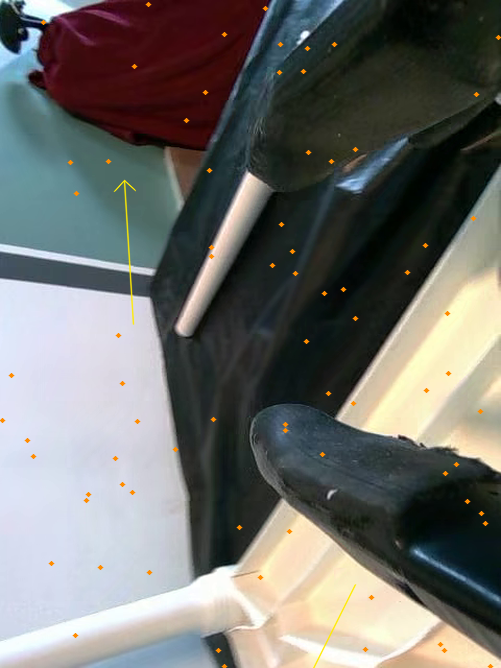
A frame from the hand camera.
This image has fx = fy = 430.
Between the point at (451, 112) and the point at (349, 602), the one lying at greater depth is the point at (349, 602).
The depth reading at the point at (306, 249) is 15.3 inches.
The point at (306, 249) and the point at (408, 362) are 6.5 inches apart.
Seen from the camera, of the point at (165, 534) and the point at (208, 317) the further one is the point at (208, 317).
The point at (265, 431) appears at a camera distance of 3.5 inches.
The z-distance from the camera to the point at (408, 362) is 10.2 inches.
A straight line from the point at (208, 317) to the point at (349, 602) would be 15.3 inches long.
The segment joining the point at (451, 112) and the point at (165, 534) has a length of 21.1 inches.
